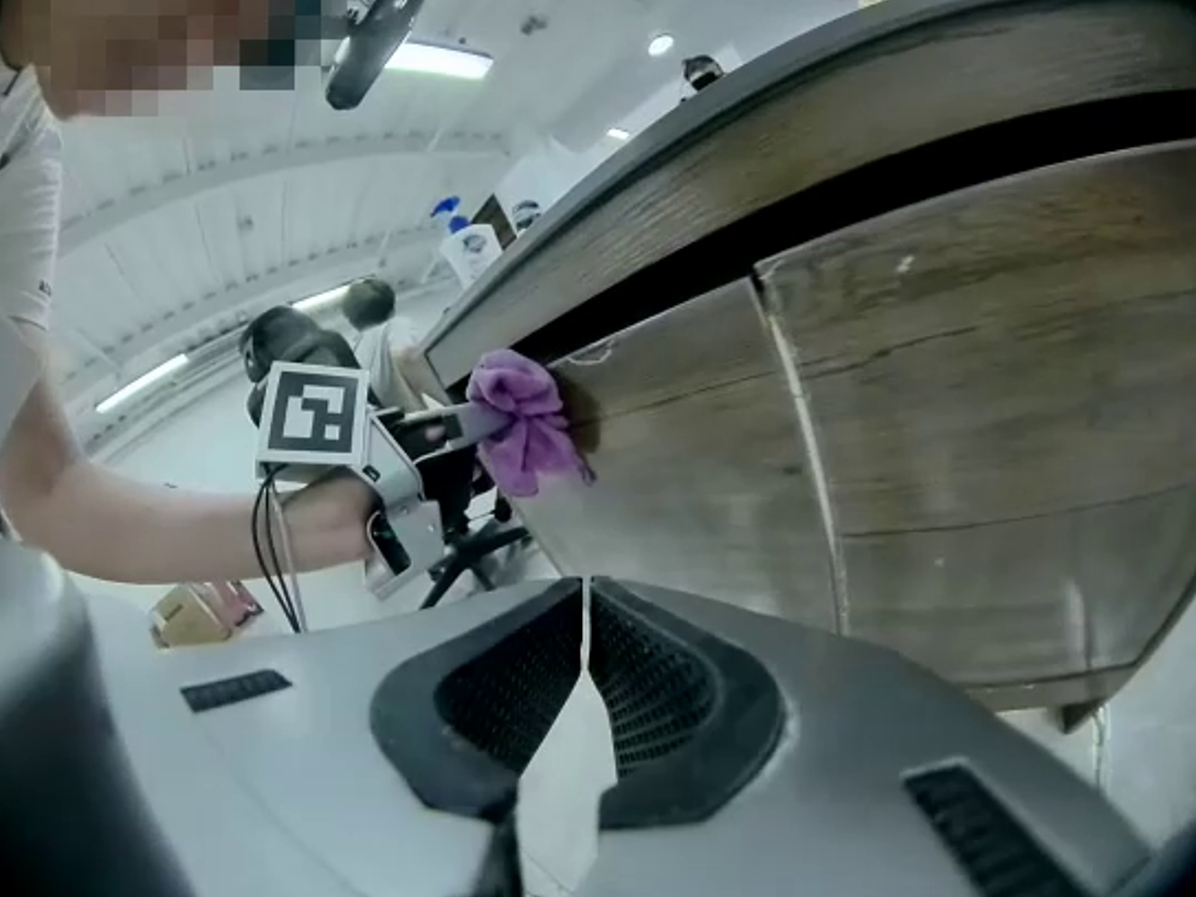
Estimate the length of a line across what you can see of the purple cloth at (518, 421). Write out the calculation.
Actual size ≈ 11.9 cm
Edges: (491, 352), (540, 475)
Apparent size = sqrt((540 - 491)^2 + (475 - 352)^2) = 132 px
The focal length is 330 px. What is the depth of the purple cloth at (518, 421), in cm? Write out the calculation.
Depth = focal length * actual size / apparent size = 330 * 11.9 / 132 = 29.8 cm
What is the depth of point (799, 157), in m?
0.117
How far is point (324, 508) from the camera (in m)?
0.178
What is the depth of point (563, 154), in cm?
276.0
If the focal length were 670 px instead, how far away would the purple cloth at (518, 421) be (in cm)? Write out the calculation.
Depth = focal length * actual size / apparent size = 670 * 11.9 / 132 = 60.4 cm
